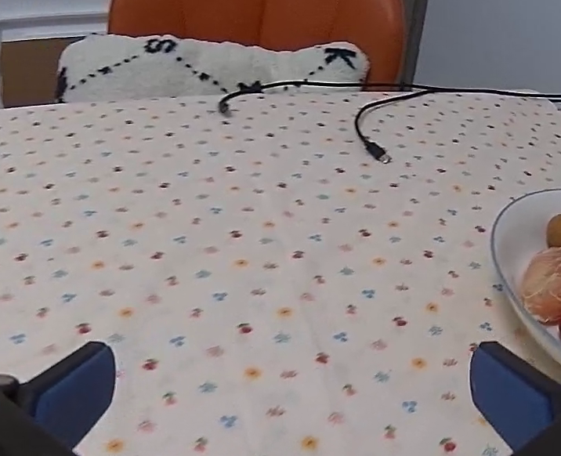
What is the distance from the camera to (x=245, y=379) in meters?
0.283

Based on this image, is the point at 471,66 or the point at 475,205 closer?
the point at 475,205

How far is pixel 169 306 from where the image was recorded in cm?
32.0

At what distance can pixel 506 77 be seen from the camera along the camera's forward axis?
1440mm

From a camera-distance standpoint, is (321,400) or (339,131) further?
(339,131)

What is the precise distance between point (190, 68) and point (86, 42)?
176mm

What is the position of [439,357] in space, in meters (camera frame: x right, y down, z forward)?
(0.085, 0.071, 0.303)

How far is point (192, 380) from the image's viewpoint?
0.280 metres

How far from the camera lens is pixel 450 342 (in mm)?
314

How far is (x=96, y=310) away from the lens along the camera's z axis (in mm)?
312

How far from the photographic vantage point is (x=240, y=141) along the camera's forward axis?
19.48 inches

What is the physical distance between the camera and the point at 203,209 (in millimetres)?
402

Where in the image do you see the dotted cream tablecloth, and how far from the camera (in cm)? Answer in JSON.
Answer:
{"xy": [185, 251], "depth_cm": 36.2}

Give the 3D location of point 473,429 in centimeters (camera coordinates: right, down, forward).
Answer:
(9.4, 9.9, 26.3)

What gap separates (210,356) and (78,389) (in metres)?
0.176

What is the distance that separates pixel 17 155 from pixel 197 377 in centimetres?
27.7

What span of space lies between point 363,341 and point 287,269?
71mm

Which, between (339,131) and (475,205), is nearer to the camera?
(475,205)
